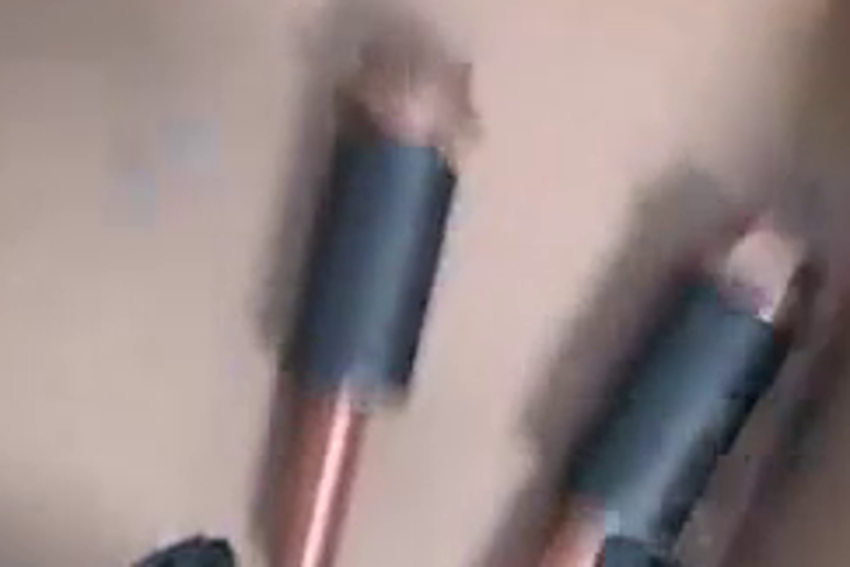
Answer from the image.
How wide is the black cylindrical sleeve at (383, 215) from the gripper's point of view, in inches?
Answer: 0.7 inches
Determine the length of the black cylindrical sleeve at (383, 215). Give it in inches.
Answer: 1.3 inches
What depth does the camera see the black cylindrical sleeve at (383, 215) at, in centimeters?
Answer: 20.9 centimeters
